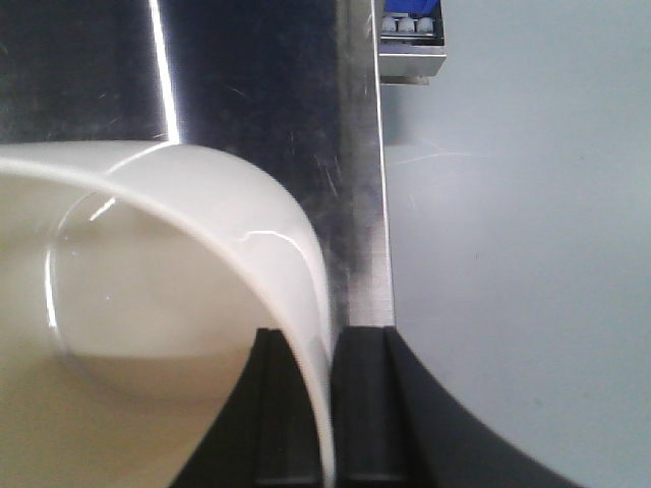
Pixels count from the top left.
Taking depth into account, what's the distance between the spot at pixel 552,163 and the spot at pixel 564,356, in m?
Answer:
0.367
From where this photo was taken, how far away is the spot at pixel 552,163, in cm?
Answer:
98.6
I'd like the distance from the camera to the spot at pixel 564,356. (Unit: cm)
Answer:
93.7
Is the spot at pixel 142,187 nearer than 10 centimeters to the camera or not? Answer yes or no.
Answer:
Yes
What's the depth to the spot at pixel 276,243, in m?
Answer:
0.104
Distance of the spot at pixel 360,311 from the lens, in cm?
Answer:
25.0
